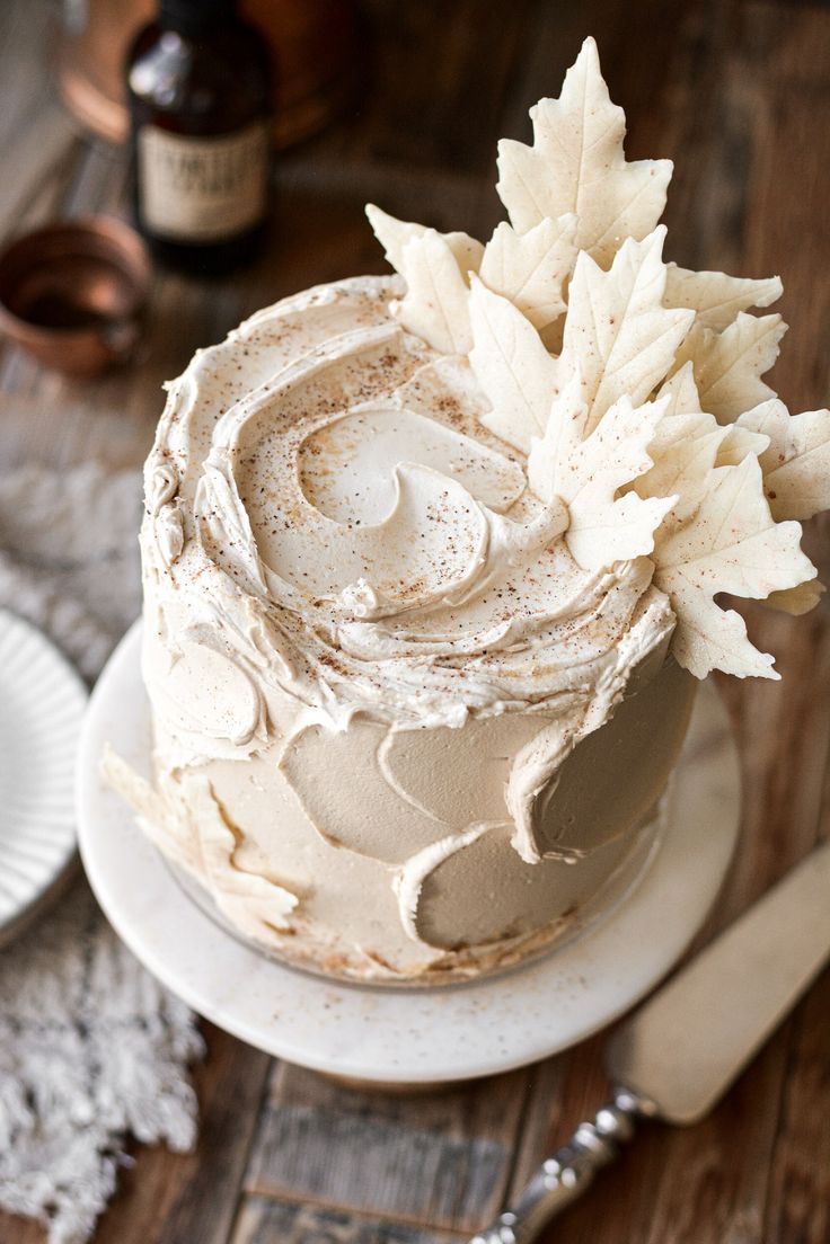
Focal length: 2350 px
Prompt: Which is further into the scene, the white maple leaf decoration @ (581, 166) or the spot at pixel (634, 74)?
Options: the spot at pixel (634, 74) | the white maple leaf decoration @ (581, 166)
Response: the spot at pixel (634, 74)

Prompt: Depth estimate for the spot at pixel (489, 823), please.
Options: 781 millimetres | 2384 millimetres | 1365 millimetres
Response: 781 millimetres

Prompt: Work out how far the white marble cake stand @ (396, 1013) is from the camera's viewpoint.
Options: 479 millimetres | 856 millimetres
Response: 856 millimetres

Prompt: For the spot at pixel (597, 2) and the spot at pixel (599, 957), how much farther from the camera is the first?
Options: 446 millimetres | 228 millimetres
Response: 446 millimetres

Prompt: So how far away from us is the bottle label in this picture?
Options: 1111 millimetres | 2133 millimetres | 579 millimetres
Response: 1111 millimetres

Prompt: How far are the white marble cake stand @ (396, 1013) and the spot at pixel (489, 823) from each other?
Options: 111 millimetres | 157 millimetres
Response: 111 millimetres

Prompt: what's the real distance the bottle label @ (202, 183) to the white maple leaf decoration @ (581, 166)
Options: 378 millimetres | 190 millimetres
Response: 378 millimetres

